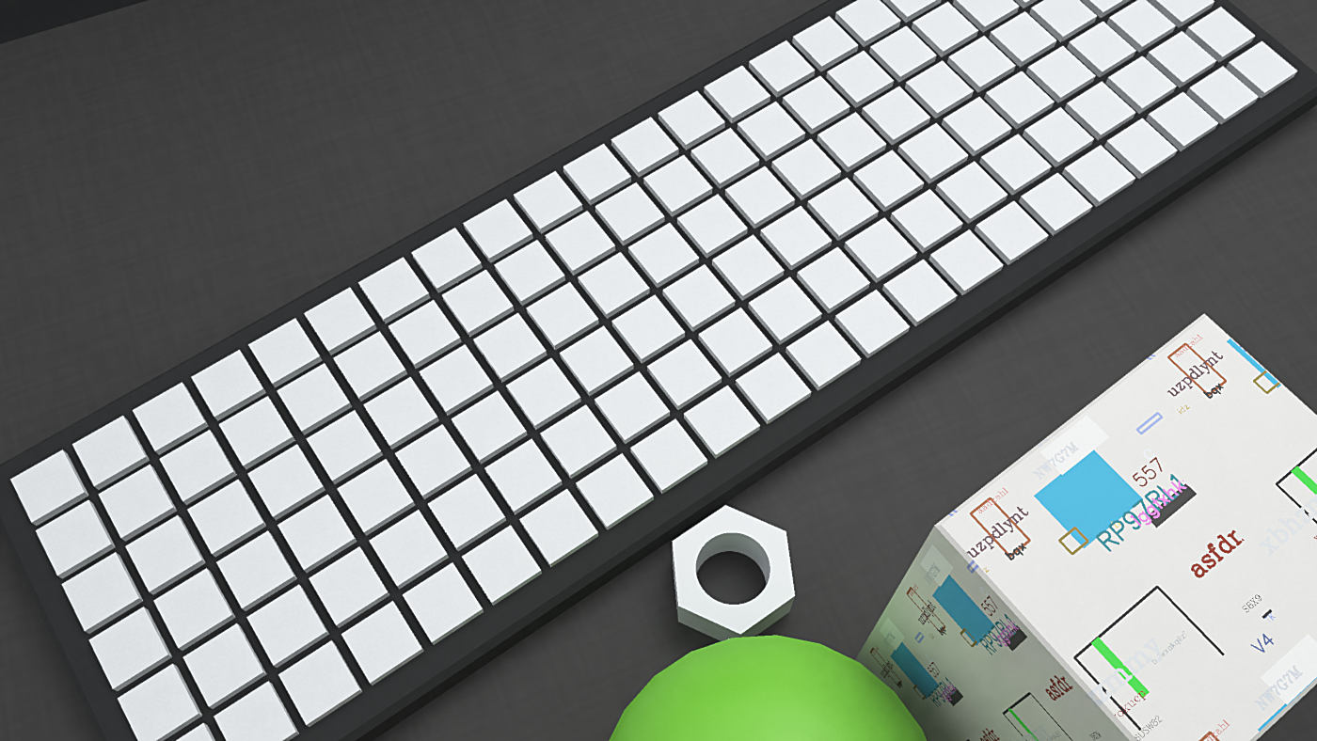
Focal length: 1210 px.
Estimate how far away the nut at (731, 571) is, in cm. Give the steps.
Real size ≈ 3.2 cm
Endpoints: (674, 579), (789, 564)
Apparent size = √((789 - 674)² + (579 - 564)²) = 116 px
Distance = focal length · real size / apparent size = 1210 · 3.2 / 116 = 33.4 cm
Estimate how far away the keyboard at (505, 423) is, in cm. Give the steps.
Real size ≈ 43.1 cm
Endpoints: (67, 669), (1240, 11)
Apparent size = √((1240 - 67)² + (669 - 11)²) = 1345 px
Distance = focal length · real size / apparent size = 1210 · 43.1 / 1345 = 38.8 cm
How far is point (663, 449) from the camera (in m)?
0.351
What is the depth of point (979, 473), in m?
0.364
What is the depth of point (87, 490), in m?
0.350
